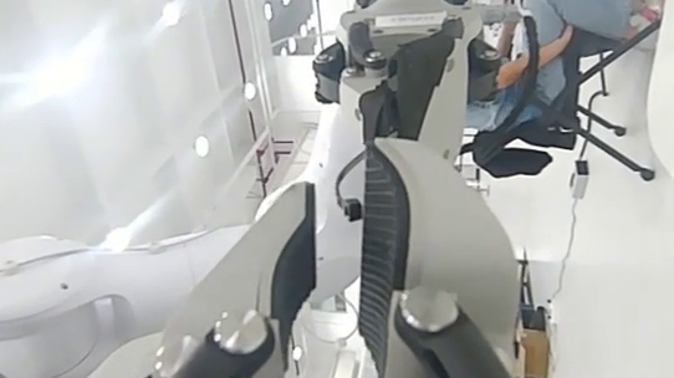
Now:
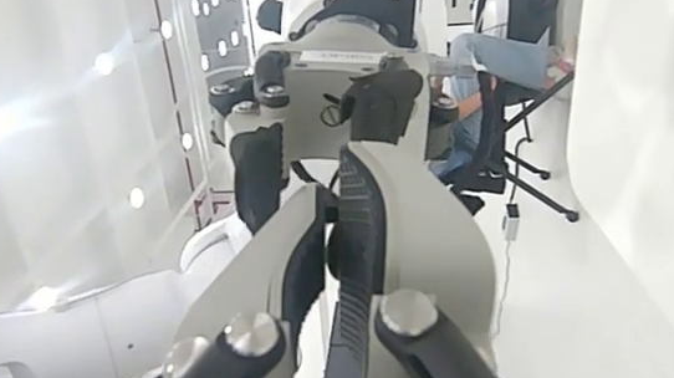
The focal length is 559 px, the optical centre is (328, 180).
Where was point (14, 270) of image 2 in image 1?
[91, 211]
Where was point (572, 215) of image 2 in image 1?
[647, 173]
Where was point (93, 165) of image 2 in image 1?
[161, 113]
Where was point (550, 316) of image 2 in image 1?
[614, 276]
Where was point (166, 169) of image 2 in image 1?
[229, 119]
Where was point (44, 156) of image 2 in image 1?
[115, 103]
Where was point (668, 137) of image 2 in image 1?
out of view
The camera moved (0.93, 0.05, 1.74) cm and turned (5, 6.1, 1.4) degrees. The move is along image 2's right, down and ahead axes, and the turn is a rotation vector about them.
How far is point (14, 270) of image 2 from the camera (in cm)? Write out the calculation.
Match in image 1: (91, 211)
Lens distortion: small
Corrected for the turn = (91, 211) rotated by (-5, -6.1, -1.4) degrees = (16, 270)
Disparity in x = 16 - 14 = 2 px, too small to triangulate
Depth by eye: about 453.1 cm
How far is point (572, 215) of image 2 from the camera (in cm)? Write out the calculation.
Match in image 1: (647, 173)
Lens distortion: small
Corrected for the turn = (647, 173) rotated by (-5, -6.1, -1.4) degrees = (573, 214)
Disparity in x = 573 - 572 = 1 px, too small to triangulate
Depth by eye: about 257.0 cm
